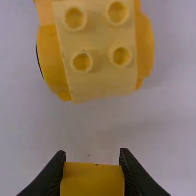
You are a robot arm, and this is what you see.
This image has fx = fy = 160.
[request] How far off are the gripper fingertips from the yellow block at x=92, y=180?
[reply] 0.014 meters.
